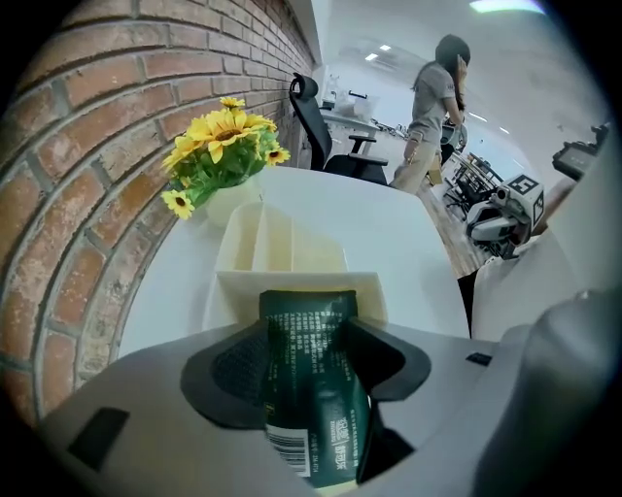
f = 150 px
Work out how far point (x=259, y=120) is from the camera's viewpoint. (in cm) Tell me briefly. The camera sees point (x=259, y=120) at a depth of 16.8 centimeters.
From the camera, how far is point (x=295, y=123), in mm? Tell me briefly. Point (x=295, y=123) sits 1155 millimeters from the camera.
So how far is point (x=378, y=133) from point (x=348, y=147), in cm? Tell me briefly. The vector from point (x=378, y=133) to point (x=348, y=147) has a length of 249.0 centimeters.
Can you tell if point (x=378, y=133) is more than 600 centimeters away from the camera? no
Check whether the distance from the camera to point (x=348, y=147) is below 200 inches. yes
